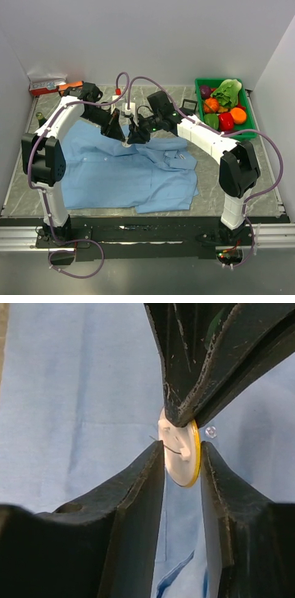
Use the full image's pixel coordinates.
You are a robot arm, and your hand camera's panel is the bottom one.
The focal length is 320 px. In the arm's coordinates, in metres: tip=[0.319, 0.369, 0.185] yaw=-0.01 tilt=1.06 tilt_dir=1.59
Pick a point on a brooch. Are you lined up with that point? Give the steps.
Brooch: pixel (179, 447)
Where the gripper would land if lowered vertically: (180, 448)
Error right in the picture ≈ -0.001 m
Error up in the picture ≈ 0.000 m
Picture right, in the arm's axes = (cos(yaw), sin(yaw)) = (cos(-0.01), sin(-0.01)) = (1.000, -0.010)
Picture up, in the arm's axes = (-sin(yaw), cos(yaw)) = (0.010, 1.000)
Move = error right × picture right + error up × picture up = -0.001 × (1.000, -0.010) + 0.000 × (0.010, 1.000) = (-0.001, 0.000) m
New position = tip + move = (0.319, 0.369) + (-0.001, 0.000) = (0.318, 0.369) m
Length of the move = √((-0.001)² + 0.000²) = 0.001 m
Lined up (within 0.02 m)? 0.001 < 0.02, so yes
